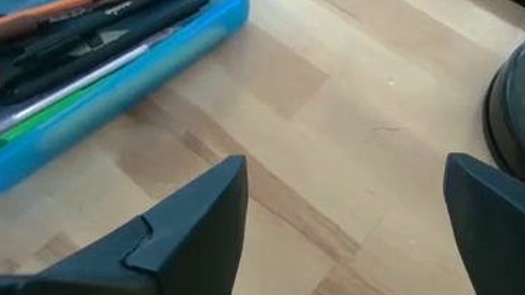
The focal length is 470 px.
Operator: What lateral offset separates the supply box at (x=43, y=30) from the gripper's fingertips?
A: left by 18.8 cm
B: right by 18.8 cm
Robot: A
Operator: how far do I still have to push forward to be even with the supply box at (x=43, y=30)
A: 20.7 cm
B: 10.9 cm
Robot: A
